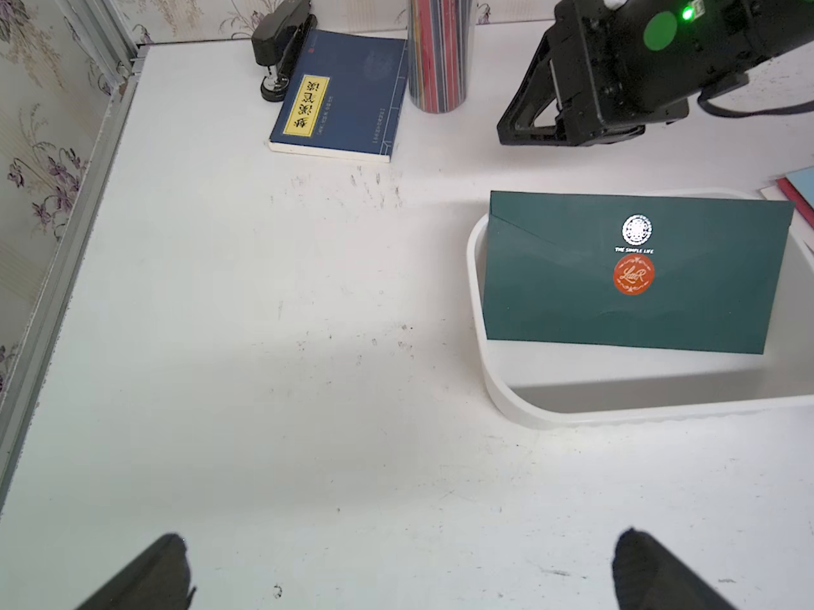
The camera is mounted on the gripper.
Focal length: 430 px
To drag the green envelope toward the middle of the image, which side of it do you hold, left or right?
Left
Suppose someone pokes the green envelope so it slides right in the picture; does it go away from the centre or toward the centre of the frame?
Away from the centre
